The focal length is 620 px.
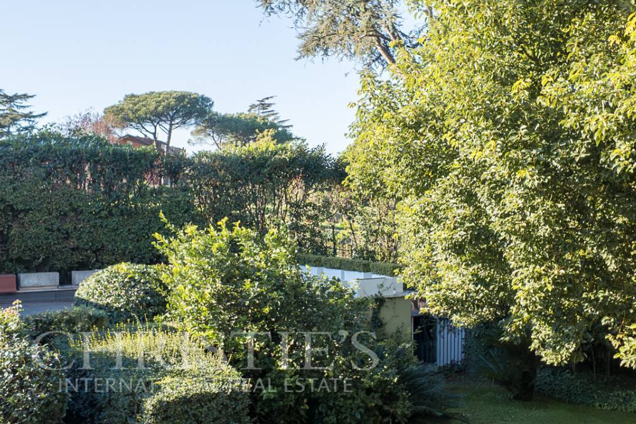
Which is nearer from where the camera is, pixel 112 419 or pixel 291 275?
pixel 112 419

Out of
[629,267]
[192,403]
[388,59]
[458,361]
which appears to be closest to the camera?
[192,403]

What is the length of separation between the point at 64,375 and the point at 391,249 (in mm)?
12260

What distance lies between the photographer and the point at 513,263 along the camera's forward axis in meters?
6.29

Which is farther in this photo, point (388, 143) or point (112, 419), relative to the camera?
point (388, 143)

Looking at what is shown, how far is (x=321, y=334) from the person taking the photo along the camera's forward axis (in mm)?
6030

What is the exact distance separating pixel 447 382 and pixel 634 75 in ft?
27.5

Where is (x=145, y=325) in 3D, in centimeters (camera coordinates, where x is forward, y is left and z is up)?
(749, 215, -142)

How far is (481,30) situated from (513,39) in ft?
1.25

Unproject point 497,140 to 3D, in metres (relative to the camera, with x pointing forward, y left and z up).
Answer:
(5.85, -1.54, 0.63)

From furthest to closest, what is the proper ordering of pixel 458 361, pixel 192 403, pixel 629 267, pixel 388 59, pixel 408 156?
pixel 388 59 → pixel 458 361 → pixel 408 156 → pixel 629 267 → pixel 192 403

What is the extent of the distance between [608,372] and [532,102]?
24.4ft

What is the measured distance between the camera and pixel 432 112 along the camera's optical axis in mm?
7505

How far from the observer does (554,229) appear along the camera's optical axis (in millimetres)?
5770

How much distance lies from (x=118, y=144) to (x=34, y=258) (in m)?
3.51

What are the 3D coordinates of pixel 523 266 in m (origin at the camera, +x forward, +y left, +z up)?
(6.17, -1.85, -0.51)

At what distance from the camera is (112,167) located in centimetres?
1422

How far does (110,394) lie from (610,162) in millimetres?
4546

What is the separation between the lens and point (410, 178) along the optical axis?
772 centimetres

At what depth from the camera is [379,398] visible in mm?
6307

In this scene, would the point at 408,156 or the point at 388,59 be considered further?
the point at 388,59

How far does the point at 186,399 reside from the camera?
4590mm

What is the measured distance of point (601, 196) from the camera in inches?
228
